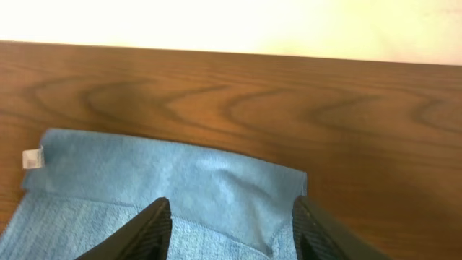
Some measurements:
The arm's lateral step to align the jaws with the small white sewn-in label is 0.242m to the left.
Measured sideways from the fingers, the position of the cloth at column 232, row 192 is 0.003m to the right.
To be level with the cloth, the gripper must still advance 0.130m.
Measured along the approach axis, the fingertips are short of the small white sewn-in label by 0.171m.
